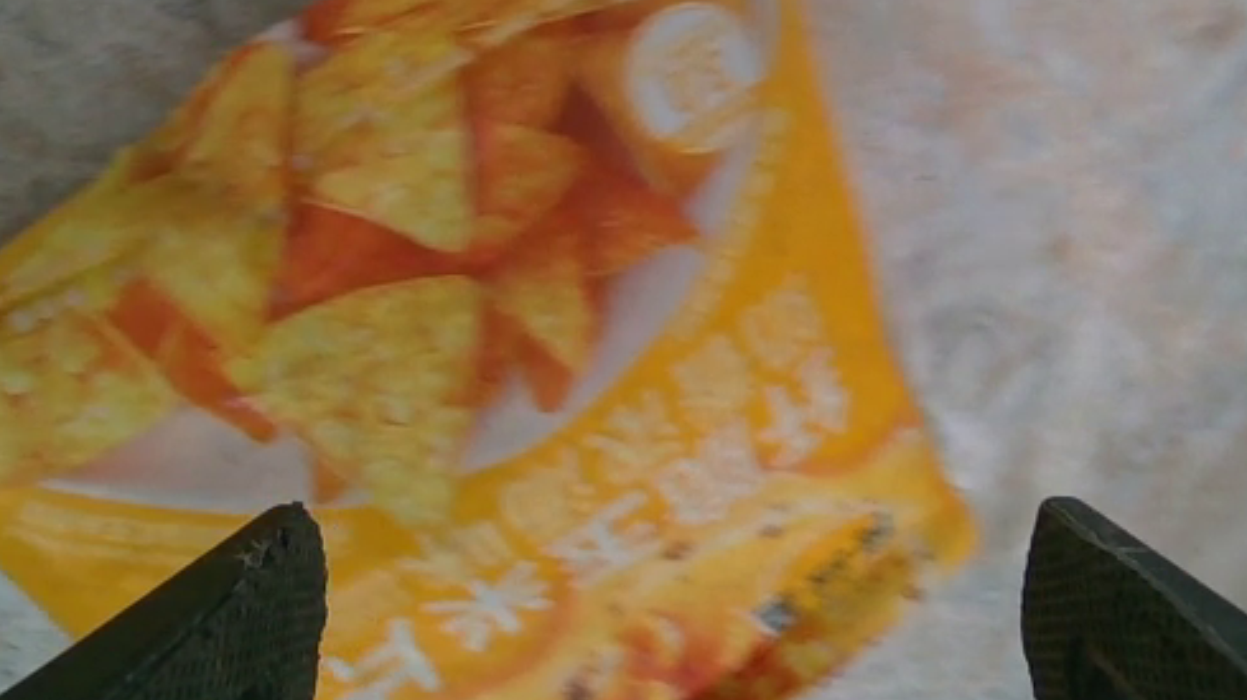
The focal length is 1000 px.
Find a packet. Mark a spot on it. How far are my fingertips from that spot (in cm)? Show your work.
Where the fingertips would meet: at (670, 552), depth ≈ 9.6 cm
Packet: at (482, 268), depth ≈ 13.1 cm
Ahead = object depth - fingertip depth = 13.1 - 9.6 = 3.5 cm
Right of the fingertips ≈ -2.4 cm
Down from the fingertips ≈ -2.5 cm
Distance = √(ahead² + right² + down²) = √(3.5² + (-2.4)² + (-2.5)²) = 4.9 cm
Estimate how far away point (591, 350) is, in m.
0.14
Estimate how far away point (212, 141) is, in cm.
11.1
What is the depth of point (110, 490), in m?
0.12
